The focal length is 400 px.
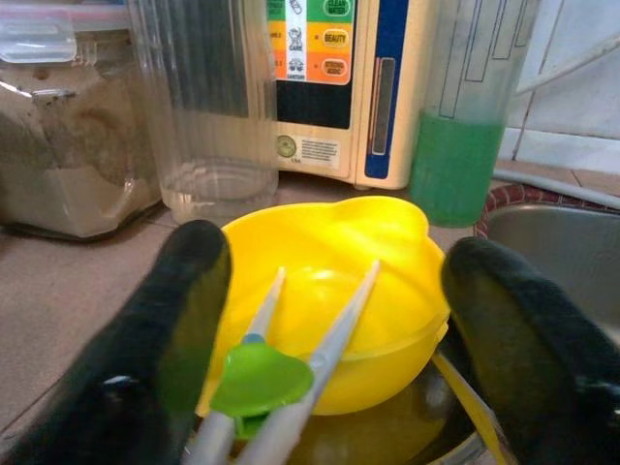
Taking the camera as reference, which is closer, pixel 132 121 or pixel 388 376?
pixel 388 376

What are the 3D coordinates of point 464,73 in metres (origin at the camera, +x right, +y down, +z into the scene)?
(0.098, -0.102, 0.250)

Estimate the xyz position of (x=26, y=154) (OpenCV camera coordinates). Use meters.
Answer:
(-0.171, -0.046, 0.232)

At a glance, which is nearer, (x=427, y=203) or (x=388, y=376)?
(x=388, y=376)

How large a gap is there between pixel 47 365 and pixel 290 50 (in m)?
0.246

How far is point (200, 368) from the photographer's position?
7.8cm

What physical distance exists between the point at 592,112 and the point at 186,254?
454 millimetres

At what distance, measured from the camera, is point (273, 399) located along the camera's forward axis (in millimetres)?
93

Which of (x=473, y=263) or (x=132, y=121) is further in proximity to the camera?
(x=132, y=121)

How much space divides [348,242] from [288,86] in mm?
149

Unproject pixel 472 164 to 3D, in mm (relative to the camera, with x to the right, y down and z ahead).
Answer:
(115, -48, 279)

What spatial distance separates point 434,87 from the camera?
266 millimetres

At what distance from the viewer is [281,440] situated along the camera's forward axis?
0.282 feet

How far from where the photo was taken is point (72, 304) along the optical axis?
222 millimetres

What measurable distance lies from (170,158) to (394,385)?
0.689 feet

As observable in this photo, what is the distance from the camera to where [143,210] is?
29.1 centimetres

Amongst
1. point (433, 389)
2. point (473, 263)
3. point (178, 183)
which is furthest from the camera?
point (178, 183)

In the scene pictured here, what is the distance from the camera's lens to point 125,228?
0.286 metres

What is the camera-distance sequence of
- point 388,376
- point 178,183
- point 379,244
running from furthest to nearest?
point 178,183 > point 379,244 > point 388,376

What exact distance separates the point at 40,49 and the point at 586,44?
445 mm

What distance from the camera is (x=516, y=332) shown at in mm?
72

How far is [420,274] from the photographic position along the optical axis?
0.185 metres

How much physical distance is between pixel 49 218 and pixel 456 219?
0.291 meters
